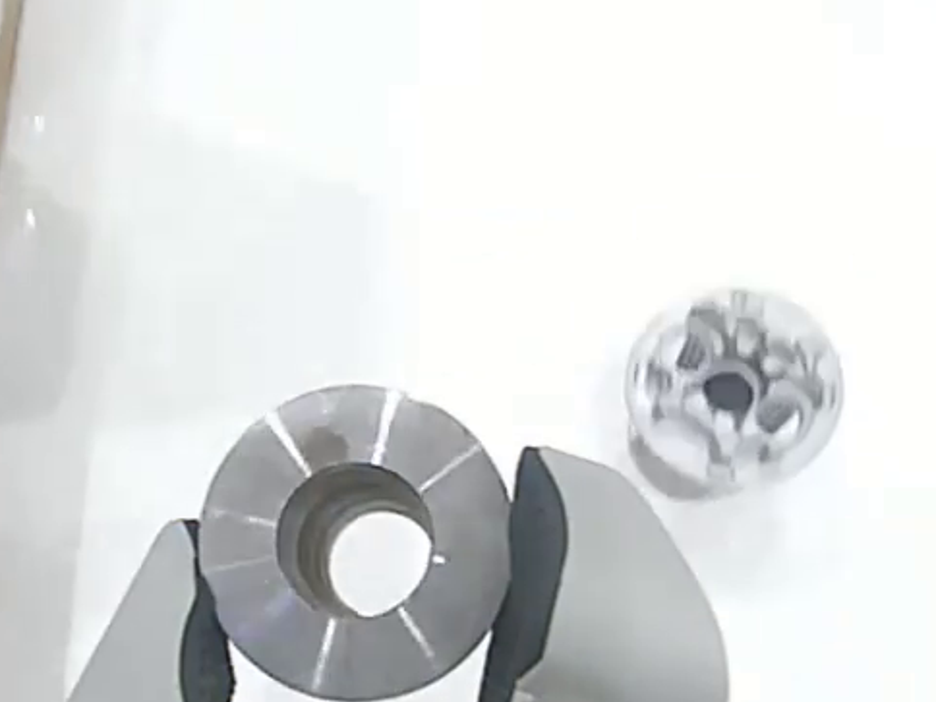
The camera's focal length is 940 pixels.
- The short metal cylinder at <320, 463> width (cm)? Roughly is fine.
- Roughly 4 cm.
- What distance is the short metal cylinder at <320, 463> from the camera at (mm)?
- That's 110 mm.
